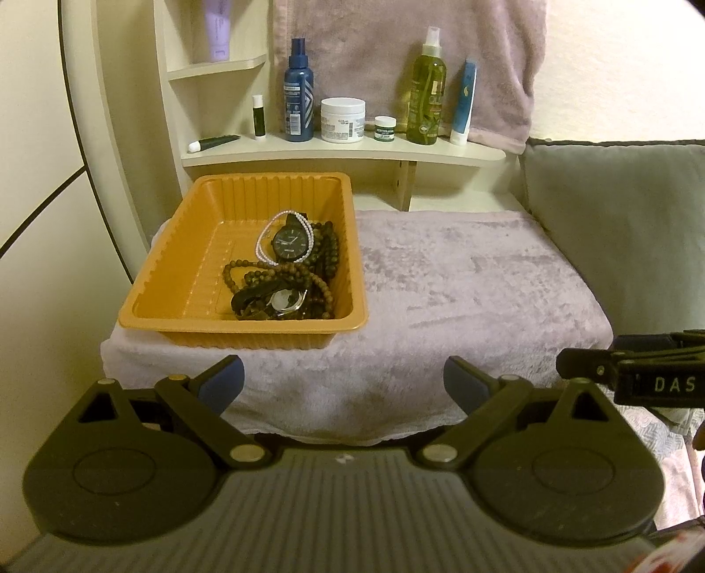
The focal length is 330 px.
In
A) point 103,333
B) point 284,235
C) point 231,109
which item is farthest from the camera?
point 103,333

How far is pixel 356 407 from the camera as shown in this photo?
0.33 m

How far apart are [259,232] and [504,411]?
0.40 metres

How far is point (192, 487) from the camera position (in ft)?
0.15

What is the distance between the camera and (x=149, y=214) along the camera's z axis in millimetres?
560

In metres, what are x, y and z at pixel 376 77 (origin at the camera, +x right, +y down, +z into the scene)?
(0.047, -0.302, 0.420)

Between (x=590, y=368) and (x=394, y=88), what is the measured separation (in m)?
0.45

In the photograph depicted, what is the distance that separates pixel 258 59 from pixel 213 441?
448mm

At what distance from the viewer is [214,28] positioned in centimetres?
30.9

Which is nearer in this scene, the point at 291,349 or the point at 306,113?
the point at 291,349

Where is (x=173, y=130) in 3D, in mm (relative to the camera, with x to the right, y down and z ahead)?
(-237, -206, 374)

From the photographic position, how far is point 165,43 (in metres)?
0.29

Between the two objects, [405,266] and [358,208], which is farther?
[358,208]

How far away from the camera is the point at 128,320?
22.8cm

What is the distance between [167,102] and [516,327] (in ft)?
1.70

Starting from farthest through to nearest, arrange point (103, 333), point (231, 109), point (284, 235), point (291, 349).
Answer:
point (103, 333)
point (231, 109)
point (284, 235)
point (291, 349)

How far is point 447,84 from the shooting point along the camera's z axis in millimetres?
426

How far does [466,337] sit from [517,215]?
294 millimetres

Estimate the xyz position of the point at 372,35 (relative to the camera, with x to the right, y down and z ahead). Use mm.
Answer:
(38, -351, 373)

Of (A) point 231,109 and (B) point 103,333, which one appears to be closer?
(A) point 231,109

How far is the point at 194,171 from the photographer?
0.44 meters

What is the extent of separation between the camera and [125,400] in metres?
0.07
